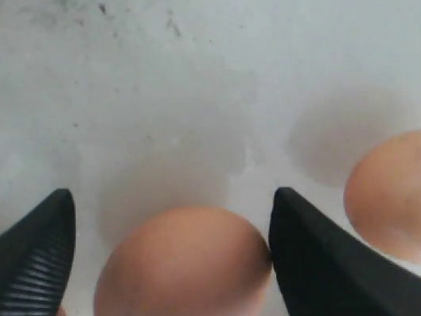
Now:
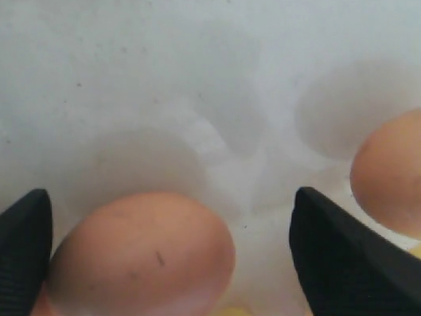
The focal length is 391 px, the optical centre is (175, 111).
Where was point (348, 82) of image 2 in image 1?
[334, 149]
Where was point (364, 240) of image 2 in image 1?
on the gripper
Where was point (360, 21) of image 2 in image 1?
[340, 95]
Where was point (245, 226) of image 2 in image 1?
hidden
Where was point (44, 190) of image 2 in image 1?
on the gripper
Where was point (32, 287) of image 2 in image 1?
on the gripper
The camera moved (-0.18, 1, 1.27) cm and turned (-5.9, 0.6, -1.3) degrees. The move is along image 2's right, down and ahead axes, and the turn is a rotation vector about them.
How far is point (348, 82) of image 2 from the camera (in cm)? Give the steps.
Match in image 1: (334, 149)
Lens distortion: small
Corrected for the turn = (334, 149) rotated by (5.9, -0.6, 1.3) degrees = (328, 112)
Shift in y = 112 - 82 = 30 px
Pixels from centre = 112 - 111 = 1 px
Depth = (focal length * move down - pixels from centre * move ahead) / shift = (391 * 1 - 1 * 1.27) / 30 = (391 - 1.27) / 30 = 389.73 / 30 = 13.0 cm
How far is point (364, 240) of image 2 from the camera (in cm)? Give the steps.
Match in image 1: it moves with the camera, so can't triangulate
Depth by eye: about 8.7 cm
